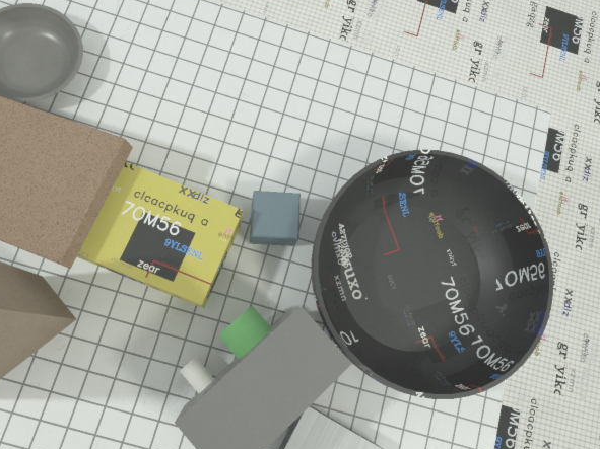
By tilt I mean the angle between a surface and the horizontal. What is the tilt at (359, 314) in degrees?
1
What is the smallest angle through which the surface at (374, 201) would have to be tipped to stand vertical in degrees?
47
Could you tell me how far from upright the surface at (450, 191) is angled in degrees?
37
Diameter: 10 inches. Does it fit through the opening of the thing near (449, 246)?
Nope
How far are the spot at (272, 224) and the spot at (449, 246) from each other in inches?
6
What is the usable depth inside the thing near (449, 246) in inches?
2
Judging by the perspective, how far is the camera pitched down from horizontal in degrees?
77
